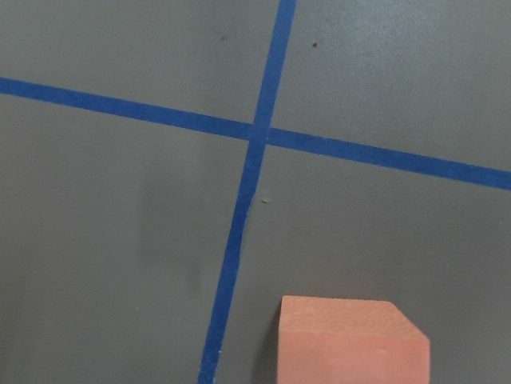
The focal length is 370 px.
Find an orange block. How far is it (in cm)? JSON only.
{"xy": [334, 340], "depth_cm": 14.6}
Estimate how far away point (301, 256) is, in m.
0.212
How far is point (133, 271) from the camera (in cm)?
22.0
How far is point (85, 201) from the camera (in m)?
0.224
